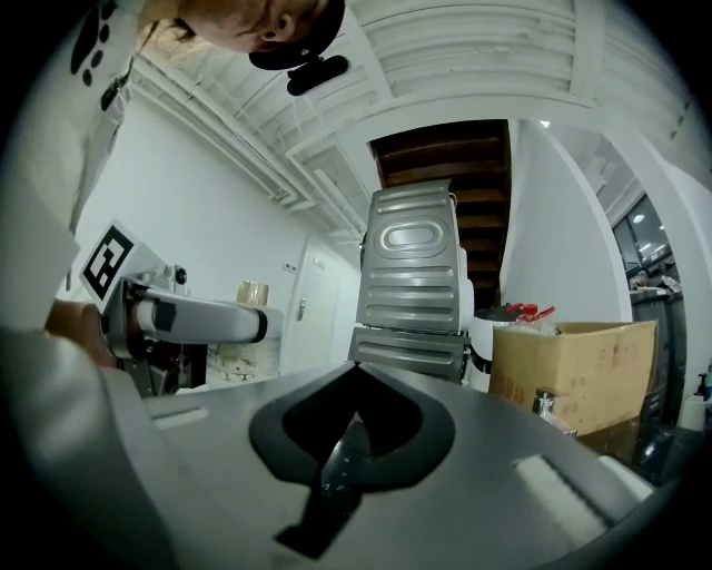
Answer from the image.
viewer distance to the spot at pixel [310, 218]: 248 cm
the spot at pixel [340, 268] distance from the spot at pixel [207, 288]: 222 cm
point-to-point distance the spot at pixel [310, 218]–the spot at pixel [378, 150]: 149 cm
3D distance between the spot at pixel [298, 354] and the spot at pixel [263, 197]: 214 cm
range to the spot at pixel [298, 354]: 224 cm
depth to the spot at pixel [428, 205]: 80 cm
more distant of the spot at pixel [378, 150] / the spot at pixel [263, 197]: the spot at pixel [263, 197]
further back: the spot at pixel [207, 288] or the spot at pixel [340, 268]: the spot at pixel [340, 268]
